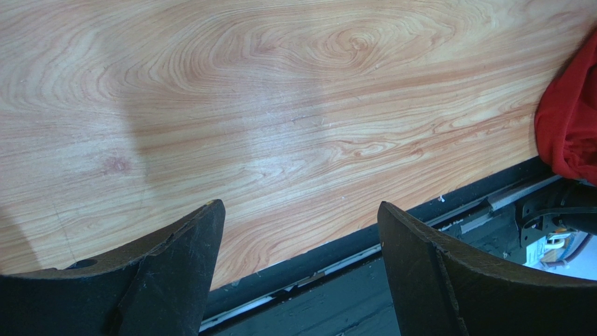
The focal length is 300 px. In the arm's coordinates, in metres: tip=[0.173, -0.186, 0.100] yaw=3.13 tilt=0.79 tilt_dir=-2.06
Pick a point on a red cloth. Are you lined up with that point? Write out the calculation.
Red cloth: pixel (566, 112)
Going straight down, the gripper lands at: (251, 173)
Offset right in the picture: about 0.363 m
Offset up in the picture: about 0.049 m
Picture right, in the arm's axes = (cos(yaw), sin(yaw)) = (cos(3.13), sin(3.13)) = (-1.000, 0.012)
Picture up, in the arm's axes = (-sin(yaw), cos(yaw)) = (-0.012, -1.000)
Move = offset right * picture right + offset up * picture up = 0.363 * (-1.000, 0.012) + 0.049 * (-0.012, -1.000) = (-0.364, -0.045) m
Goal = tip + move = (0.173, -0.186) + (-0.364, -0.045) = (-0.191, -0.231) m
Length of the move = sqrt((-0.364)^2 + (-0.045)^2) = 0.367 m
Lined up (within 0.02 m)? 0.367 >= 0.02, so no
